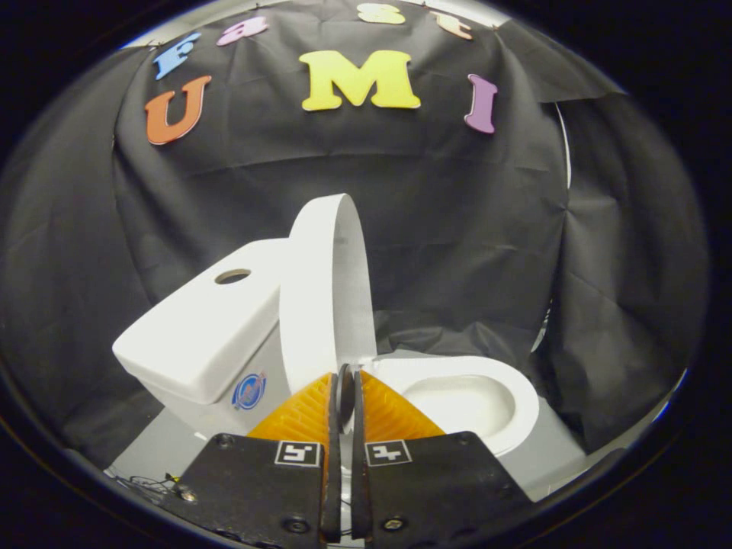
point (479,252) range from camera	40 in
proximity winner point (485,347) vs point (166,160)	Point (166,160)
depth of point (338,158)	30 in
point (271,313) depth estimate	9 in
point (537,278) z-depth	37 in
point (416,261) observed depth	41 in
